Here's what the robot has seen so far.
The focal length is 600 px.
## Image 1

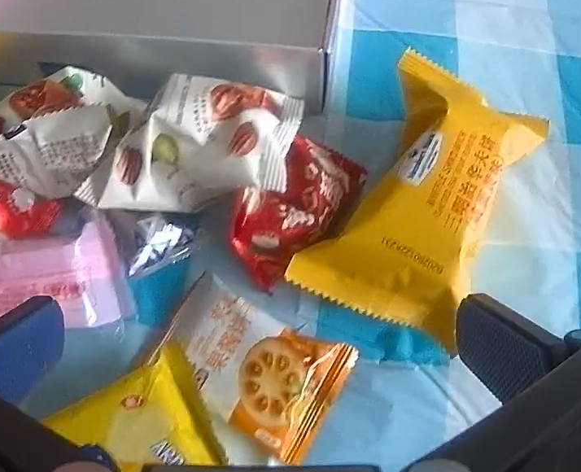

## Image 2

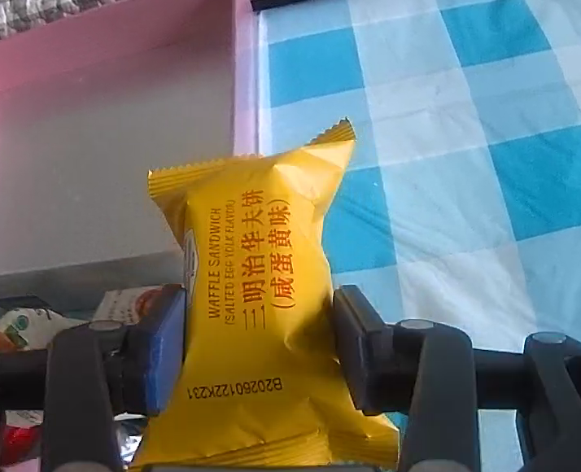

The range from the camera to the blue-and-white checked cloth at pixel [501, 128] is 0.295 m.
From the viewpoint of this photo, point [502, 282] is 0.256 m away.
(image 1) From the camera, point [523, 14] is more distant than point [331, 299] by 0.060 m.
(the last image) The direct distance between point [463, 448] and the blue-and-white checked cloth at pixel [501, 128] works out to 0.258 m.
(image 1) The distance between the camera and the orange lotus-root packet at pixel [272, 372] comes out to 0.220 m.
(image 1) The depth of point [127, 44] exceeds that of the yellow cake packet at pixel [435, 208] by 0.036 m.
